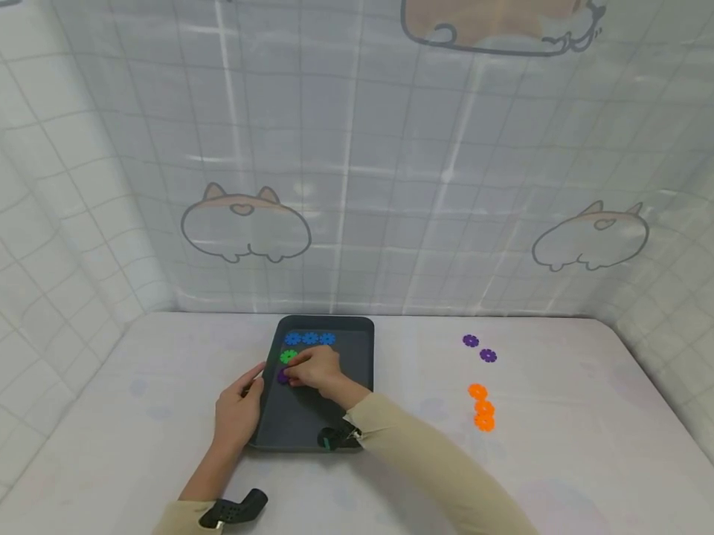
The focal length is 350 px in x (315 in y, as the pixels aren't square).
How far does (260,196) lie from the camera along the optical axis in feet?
1.781

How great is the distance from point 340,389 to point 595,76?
1.892 ft

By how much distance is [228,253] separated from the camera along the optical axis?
2.062 ft

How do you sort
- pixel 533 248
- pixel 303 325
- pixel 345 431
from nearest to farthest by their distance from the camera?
pixel 345 431 → pixel 533 248 → pixel 303 325

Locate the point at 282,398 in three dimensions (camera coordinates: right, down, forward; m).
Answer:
(-0.125, 0.244, 0.588)

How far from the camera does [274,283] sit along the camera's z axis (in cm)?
68.4

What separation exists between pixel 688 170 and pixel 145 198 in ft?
2.821

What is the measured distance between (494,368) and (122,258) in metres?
0.711

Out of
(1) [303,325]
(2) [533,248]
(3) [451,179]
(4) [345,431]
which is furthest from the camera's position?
(1) [303,325]

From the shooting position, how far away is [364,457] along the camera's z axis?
1.675 feet

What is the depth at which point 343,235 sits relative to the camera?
1.982 ft

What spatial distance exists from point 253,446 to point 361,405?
0.192m

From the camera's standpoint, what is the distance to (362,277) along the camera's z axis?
2.215ft

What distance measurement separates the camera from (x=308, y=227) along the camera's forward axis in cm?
58.8

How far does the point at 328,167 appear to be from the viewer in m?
0.516

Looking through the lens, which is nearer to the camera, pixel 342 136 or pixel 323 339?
pixel 342 136

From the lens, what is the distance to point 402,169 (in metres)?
0.515

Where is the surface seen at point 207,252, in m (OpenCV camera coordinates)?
(-0.264, -0.030, 0.630)

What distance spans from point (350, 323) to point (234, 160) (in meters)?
0.383

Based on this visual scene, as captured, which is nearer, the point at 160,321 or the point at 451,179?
the point at 451,179

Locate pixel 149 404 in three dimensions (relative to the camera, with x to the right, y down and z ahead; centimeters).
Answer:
(-33.8, 24.7, 58.4)

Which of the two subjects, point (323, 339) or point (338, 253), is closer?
point (338, 253)

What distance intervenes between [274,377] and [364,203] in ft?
1.216
